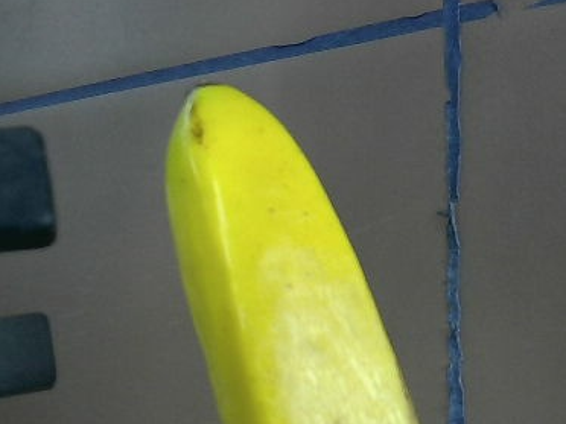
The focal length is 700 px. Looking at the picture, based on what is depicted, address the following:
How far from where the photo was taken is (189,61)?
48.2cm

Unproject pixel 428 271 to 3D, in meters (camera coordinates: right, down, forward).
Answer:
(0.078, 0.032, 0.377)

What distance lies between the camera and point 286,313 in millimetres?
126

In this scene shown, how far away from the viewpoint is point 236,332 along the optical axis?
12.5cm

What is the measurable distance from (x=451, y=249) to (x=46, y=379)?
219 mm

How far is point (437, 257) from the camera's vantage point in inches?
14.80

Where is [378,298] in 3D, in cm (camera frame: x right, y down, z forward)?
(5.3, 4.8, 38.9)

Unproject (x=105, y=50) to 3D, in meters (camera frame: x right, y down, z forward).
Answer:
(-0.129, -0.117, 0.523)

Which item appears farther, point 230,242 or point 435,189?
point 435,189

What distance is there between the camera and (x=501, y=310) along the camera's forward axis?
35.5 centimetres

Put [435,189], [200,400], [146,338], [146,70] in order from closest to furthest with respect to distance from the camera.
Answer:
[435,189]
[200,400]
[146,338]
[146,70]

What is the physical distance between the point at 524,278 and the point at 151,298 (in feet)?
0.789

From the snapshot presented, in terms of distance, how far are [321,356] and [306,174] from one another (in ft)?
0.127

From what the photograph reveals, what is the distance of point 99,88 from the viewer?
52.1 cm

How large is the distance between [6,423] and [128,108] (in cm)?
24.9

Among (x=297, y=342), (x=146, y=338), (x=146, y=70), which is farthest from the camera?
(x=146, y=70)

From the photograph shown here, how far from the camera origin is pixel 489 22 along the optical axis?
38.3cm

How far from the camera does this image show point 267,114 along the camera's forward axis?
150 millimetres

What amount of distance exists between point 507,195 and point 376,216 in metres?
0.072

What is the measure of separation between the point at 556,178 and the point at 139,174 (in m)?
0.273

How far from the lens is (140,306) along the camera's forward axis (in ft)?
1.545

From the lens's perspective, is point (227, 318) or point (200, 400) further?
point (200, 400)

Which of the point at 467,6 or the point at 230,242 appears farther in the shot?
the point at 467,6
